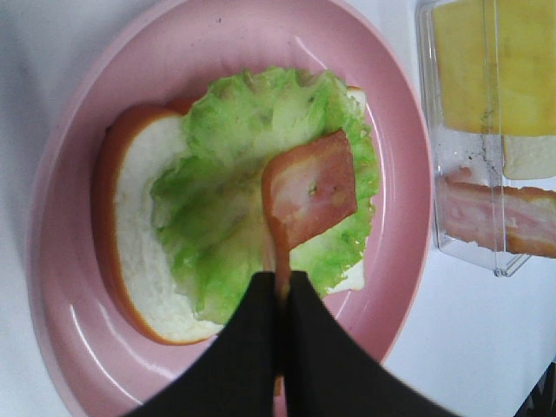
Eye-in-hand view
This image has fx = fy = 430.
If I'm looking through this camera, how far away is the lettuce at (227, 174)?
0.162 meters
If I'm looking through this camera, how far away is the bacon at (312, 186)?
0.186 meters
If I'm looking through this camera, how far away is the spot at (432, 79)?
0.288 meters
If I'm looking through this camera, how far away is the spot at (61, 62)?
0.152 meters
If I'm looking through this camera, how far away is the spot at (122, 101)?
0.156 meters
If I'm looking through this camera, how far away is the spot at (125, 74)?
0.153 meters
